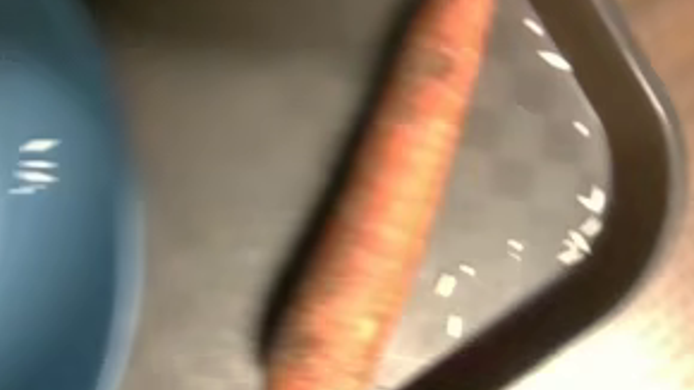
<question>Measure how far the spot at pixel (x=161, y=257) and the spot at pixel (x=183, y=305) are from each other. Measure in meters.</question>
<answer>0.015 meters.</answer>
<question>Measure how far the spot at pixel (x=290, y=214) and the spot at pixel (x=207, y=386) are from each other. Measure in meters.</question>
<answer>0.055 meters.</answer>
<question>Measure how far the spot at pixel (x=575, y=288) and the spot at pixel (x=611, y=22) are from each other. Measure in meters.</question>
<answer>0.075 meters.</answer>
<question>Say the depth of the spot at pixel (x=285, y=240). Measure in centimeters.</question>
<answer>21.2 centimeters.</answer>
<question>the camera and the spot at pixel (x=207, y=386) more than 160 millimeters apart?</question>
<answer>Yes.</answer>
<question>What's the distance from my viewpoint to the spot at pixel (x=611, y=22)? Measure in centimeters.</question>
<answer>19.6 centimeters.</answer>
